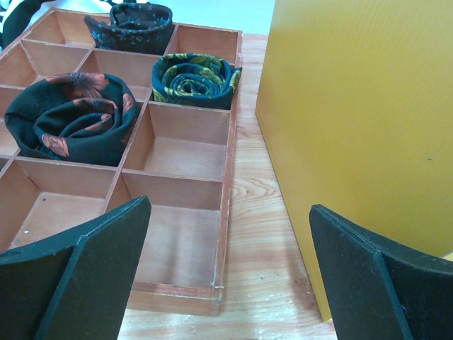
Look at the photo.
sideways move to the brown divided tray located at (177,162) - 57 millimetres left
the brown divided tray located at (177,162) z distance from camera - 285 millimetres
